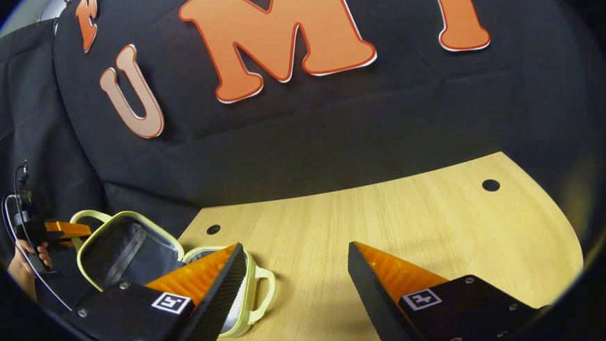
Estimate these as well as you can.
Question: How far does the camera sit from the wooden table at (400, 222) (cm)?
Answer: ~48.4 cm

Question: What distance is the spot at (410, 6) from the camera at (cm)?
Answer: ~28.7 cm

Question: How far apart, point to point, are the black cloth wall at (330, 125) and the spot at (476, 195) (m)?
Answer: ~0.436 m

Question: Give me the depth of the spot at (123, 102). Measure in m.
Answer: ~0.481 m

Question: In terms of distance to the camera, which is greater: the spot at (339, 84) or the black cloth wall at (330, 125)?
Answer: the black cloth wall at (330, 125)

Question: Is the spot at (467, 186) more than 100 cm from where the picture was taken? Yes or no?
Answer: no

